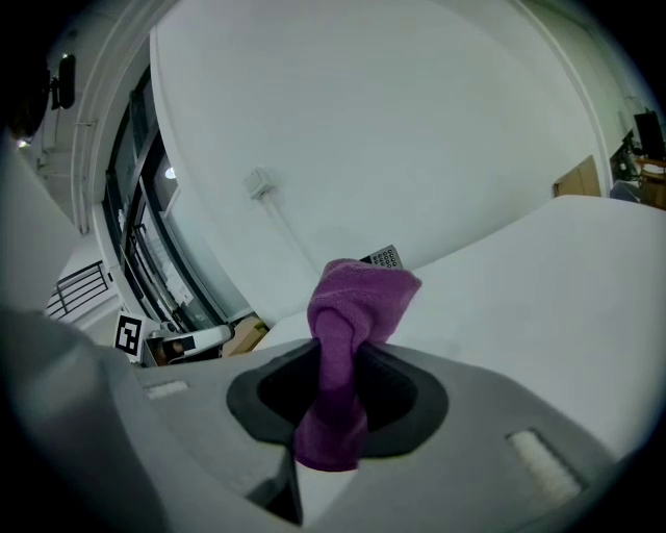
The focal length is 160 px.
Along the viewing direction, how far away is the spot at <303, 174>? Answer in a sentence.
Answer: The spot at <303, 174> sits 469 millimeters from the camera.
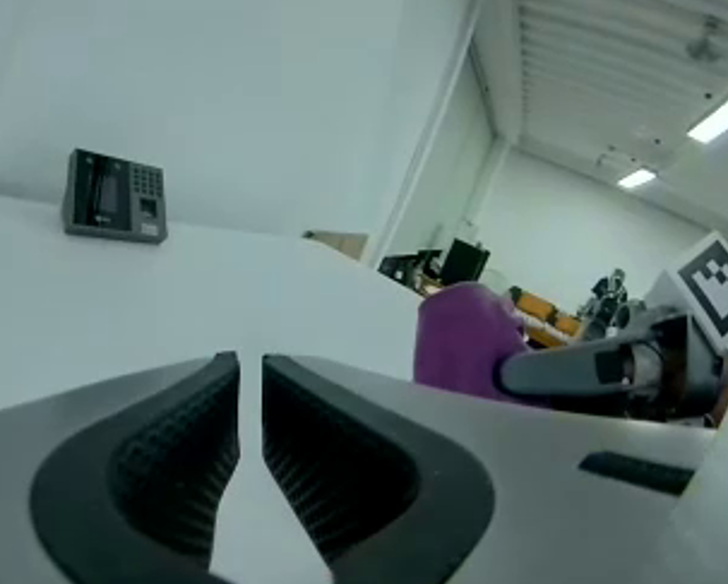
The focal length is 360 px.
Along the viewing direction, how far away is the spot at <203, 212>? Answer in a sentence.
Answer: The spot at <203, 212> sits 825 millimeters from the camera.
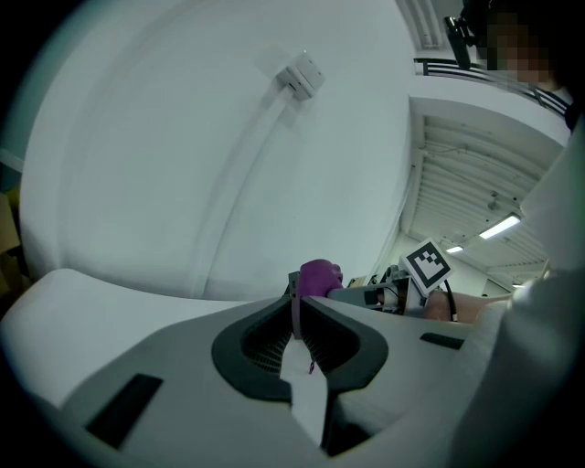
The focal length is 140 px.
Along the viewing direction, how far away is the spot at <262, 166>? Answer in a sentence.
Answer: The spot at <262, 166> sits 255 millimeters from the camera.
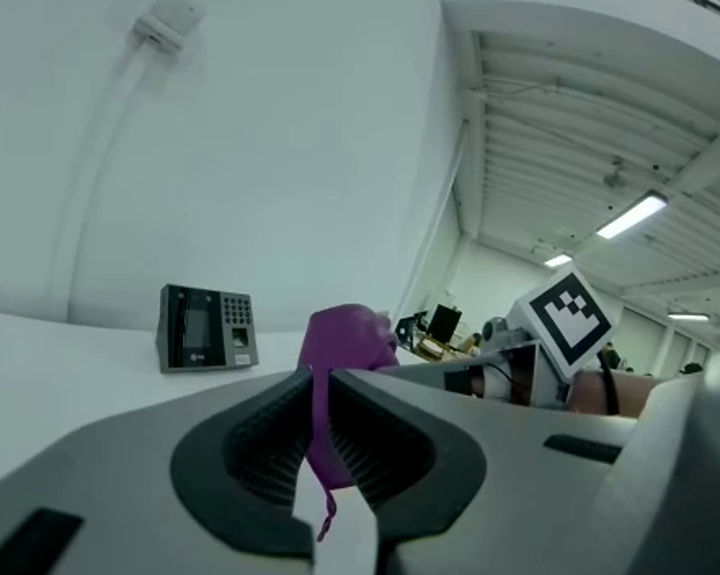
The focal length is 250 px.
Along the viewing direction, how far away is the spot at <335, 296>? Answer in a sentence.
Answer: The spot at <335, 296> sits 1035 millimeters from the camera.
